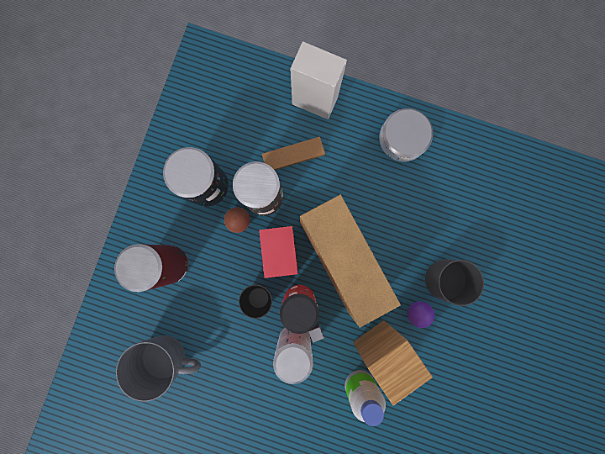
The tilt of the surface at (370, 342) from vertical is 0 degrees.
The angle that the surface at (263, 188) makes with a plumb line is 90 degrees.
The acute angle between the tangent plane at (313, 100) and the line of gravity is 0 degrees.
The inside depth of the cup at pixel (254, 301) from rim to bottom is 4.2 cm.
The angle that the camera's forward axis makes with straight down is 4 degrees.
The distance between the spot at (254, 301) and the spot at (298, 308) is 15.2 cm.
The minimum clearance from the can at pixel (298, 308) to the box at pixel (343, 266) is 3.7 cm.
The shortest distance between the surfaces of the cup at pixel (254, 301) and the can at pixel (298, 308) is 1.7 cm.
